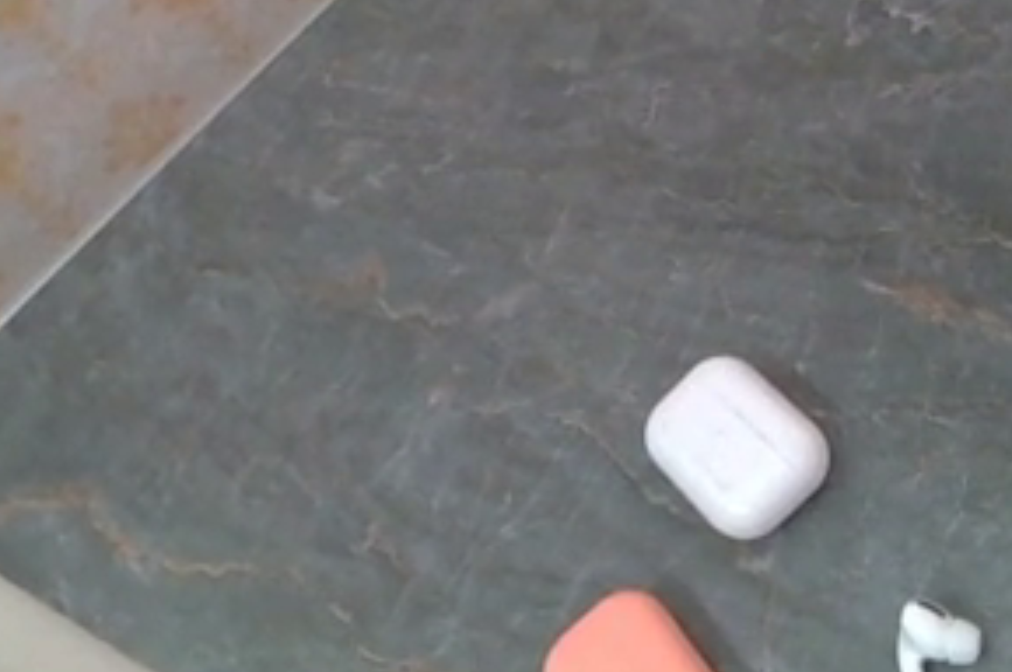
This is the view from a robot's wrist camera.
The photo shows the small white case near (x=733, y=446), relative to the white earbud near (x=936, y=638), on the left.
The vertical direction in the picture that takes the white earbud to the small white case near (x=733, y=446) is up.
